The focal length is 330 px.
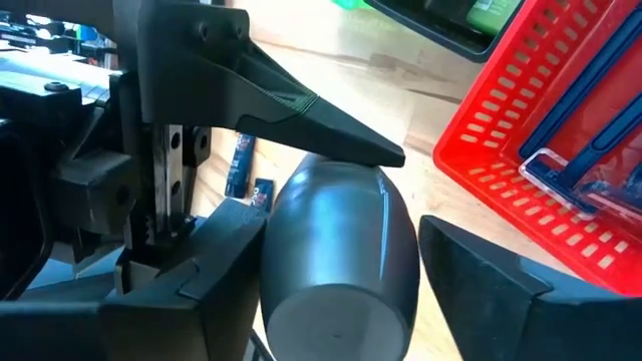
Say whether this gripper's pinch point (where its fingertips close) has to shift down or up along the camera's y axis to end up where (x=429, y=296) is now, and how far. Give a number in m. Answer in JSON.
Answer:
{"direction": "down", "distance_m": 0.072}

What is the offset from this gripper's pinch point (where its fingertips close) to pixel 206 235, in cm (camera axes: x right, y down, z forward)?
(-5.5, 0.3, 1.9)

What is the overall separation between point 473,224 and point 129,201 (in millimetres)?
210

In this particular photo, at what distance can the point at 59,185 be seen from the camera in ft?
0.30

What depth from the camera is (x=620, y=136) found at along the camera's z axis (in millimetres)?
158

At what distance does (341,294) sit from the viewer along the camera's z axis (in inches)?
2.53

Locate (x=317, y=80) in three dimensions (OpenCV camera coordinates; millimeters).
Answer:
(-3, -107, 351)

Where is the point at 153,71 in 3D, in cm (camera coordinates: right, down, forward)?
(-4.9, -3.2, 9.6)

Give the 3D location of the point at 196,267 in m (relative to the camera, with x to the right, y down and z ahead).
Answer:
(-0.027, 0.019, 0.071)

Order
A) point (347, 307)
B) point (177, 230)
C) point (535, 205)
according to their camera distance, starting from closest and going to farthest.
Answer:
point (347, 307), point (177, 230), point (535, 205)

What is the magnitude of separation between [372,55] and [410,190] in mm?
126

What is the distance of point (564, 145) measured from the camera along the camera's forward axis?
0.18 m

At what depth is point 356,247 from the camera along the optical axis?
0.07 m

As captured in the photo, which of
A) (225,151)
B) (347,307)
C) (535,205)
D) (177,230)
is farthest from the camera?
(225,151)

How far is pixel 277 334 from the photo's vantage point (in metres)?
0.07

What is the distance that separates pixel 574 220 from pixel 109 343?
0.20 metres

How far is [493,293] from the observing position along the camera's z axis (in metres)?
0.07

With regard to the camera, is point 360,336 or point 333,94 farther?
point 333,94

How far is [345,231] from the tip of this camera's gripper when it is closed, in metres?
0.04

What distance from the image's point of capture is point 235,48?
0.11m

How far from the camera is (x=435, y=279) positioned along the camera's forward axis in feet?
0.34

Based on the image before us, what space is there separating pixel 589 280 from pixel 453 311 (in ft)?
0.28

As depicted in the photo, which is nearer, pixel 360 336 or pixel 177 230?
pixel 360 336

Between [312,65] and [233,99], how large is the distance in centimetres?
28.0

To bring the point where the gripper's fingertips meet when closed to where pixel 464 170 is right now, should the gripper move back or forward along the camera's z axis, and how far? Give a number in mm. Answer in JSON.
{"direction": "forward", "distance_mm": 73}

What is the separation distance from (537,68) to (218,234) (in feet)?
0.62

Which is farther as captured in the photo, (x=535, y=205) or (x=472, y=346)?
(x=535, y=205)
